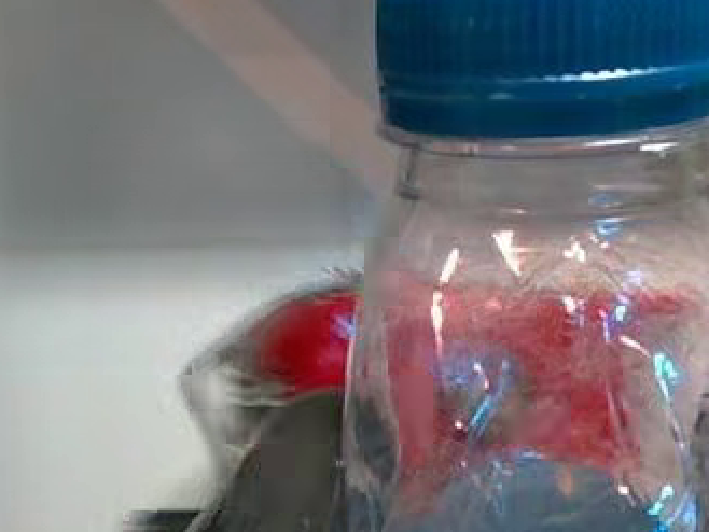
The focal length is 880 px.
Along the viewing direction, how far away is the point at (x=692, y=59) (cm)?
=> Roughly 6.4 centimetres from the viewpoint.
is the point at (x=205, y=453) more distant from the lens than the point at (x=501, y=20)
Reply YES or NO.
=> YES
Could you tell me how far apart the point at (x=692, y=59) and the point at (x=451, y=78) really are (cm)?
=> About 1.8 centimetres, straight-line.
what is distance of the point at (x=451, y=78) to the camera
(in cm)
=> Roughly 6.7 centimetres.
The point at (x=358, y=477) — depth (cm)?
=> Estimated at 7.7 centimetres.
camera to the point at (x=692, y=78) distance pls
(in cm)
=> The point at (x=692, y=78) sits about 6.4 centimetres away.
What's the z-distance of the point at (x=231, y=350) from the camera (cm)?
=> Around 51.2 centimetres.
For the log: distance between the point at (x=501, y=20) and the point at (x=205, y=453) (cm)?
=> About 61.3 centimetres, straight-line.
